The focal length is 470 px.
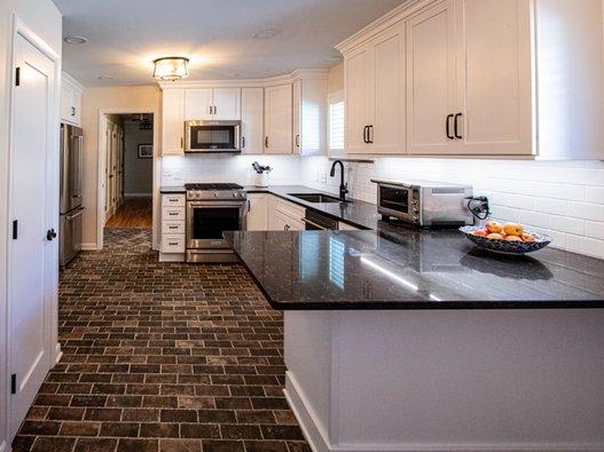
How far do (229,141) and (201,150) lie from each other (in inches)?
15.5

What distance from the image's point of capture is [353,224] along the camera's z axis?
10.4 feet

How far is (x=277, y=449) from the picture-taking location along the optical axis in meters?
2.08

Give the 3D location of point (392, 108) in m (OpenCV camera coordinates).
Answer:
(0.61, -0.80, 3.19)

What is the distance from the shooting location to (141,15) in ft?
11.1

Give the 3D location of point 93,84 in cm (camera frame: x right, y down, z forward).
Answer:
(-284, -194, 626)

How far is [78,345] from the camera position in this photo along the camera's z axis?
10.5 ft

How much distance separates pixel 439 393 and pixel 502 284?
465 mm

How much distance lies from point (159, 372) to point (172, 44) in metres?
2.92

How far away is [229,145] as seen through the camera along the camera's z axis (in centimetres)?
611

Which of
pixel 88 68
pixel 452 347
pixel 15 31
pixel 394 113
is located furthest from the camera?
pixel 88 68

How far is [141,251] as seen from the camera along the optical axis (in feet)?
22.3

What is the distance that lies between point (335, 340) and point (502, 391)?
2.12 ft

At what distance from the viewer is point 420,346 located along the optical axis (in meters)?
1.71

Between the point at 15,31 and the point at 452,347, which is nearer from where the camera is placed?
the point at 452,347

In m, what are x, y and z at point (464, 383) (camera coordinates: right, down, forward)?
(0.59, 0.58, 1.72)

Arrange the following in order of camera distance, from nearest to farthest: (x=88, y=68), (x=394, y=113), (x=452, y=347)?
(x=452, y=347) < (x=394, y=113) < (x=88, y=68)

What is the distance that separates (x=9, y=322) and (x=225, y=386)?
1.17 metres

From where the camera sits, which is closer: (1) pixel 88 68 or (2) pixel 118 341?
(2) pixel 118 341

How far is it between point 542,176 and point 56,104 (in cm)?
286

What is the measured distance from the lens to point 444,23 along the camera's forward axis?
8.57ft

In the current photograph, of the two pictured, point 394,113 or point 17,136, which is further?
point 394,113

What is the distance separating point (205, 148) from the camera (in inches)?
239
